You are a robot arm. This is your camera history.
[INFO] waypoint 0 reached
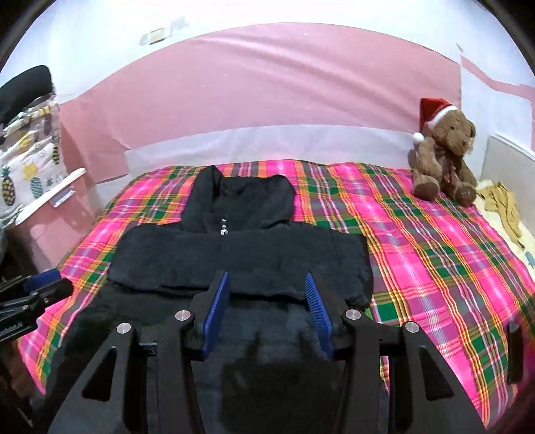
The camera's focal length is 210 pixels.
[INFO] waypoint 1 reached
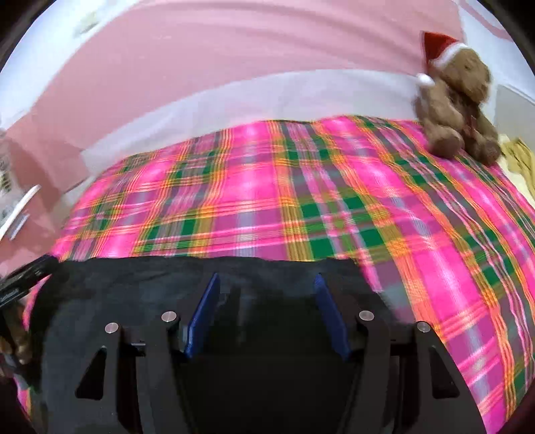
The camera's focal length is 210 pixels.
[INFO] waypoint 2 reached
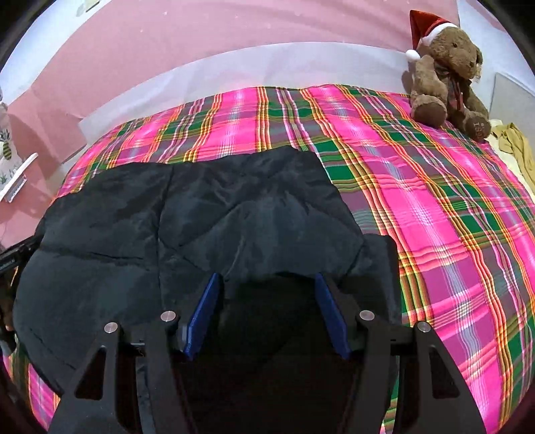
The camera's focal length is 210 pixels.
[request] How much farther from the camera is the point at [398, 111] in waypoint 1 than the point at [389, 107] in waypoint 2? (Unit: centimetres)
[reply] 9.4 cm
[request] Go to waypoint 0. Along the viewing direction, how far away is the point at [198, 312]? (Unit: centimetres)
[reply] ~7.6 cm
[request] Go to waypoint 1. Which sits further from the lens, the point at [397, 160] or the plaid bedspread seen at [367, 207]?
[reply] The point at [397, 160]
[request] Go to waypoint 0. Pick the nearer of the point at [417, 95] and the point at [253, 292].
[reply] The point at [253, 292]
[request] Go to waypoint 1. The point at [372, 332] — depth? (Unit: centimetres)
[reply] ~6.1 cm
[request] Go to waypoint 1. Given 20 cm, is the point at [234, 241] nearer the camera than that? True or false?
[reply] False
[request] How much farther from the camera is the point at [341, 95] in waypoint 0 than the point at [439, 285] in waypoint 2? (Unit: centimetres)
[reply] 50.1 cm
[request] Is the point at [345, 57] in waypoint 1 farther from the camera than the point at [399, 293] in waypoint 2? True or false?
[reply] True
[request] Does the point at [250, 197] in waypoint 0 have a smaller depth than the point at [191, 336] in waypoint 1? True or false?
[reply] False
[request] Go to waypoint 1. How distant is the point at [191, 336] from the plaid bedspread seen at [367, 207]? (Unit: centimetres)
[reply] ~31.1 cm
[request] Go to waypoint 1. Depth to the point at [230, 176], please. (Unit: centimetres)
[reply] ~42.7 cm
